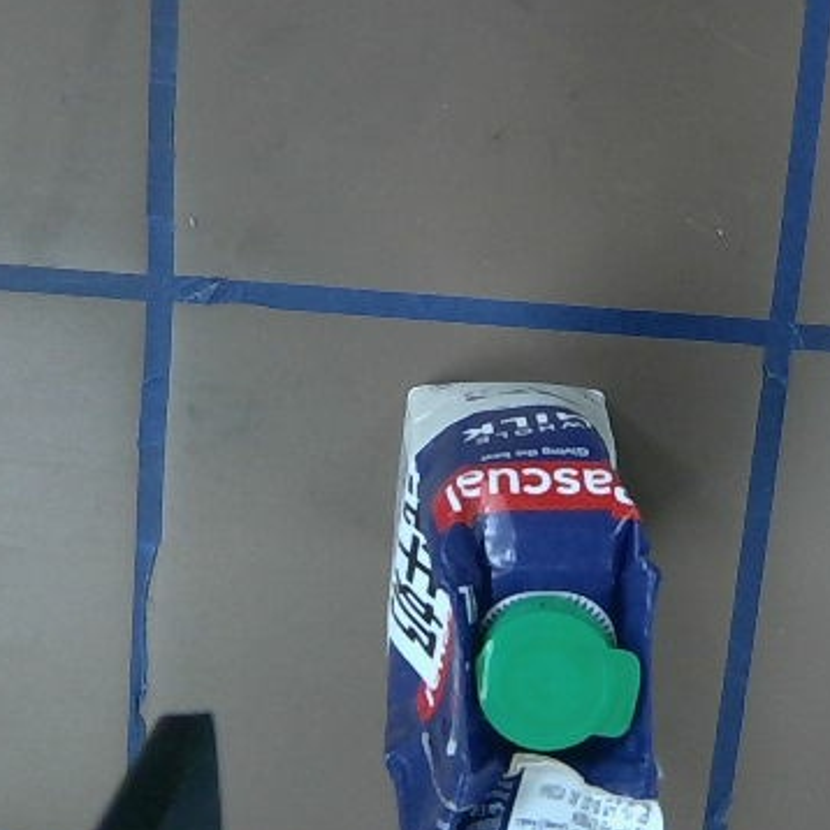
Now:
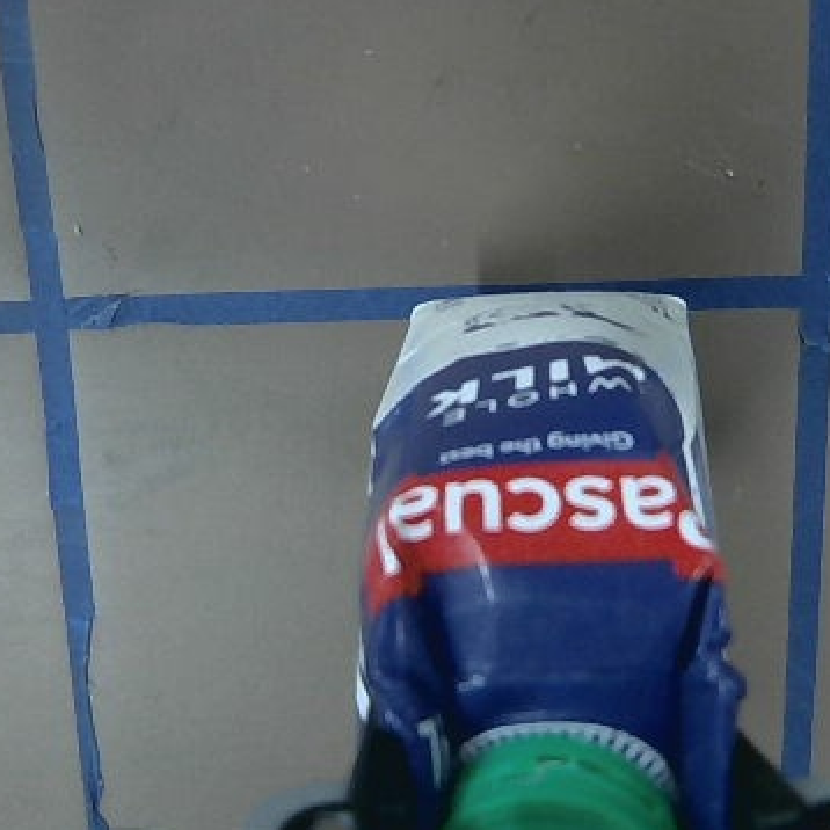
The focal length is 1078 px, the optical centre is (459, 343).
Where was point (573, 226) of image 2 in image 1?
[591, 261]
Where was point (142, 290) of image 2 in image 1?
[238, 276]
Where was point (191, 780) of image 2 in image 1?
[222, 692]
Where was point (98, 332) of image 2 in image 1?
[198, 306]
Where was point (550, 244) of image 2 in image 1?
[571, 274]
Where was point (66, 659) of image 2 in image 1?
[131, 577]
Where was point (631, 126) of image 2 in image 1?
[645, 187]
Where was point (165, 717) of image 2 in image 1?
[208, 635]
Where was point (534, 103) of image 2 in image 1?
[570, 160]
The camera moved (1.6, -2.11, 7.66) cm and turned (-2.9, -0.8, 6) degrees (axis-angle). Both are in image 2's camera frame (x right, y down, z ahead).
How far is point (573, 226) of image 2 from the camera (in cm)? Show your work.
In image 1: (591, 261)
Lens distortion: small
With the camera's turn undone = (591, 261) rotated by (2.9, 0.8, -6) degrees = (595, 191)
Disparity in y = 191 - 226 = -35 px
Pixels from centre = 191 - 343 = -152 px
Depth = (focal length * move down - pixels from centre * move ahead) / disparity = (1078 * (-2.11) - (-152) * 7.66) / (-35) = (-2274.58 - (-1164.32)) / (-35) = -1110.26 / (-35) = 31.7 cm
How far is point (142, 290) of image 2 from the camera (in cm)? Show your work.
In image 1: (238, 276)
Lens distortion: small
With the camera's turn undone = (238, 276) rotated by (2.9, 0.8, -6) degrees = (244, 244)
Disparity in x = 244 - 142 = 102 px
Pixels from centre = 244 - 459 = -215 px
Depth = (focal length * move right - pixels from centre * move ahead) / disparity = (1078 * 1.6 - (-215) * 7.66) / 102 = (1724.8 - (-1646.9)) / 102 = 3371.7 / 102 = 33.1 cm
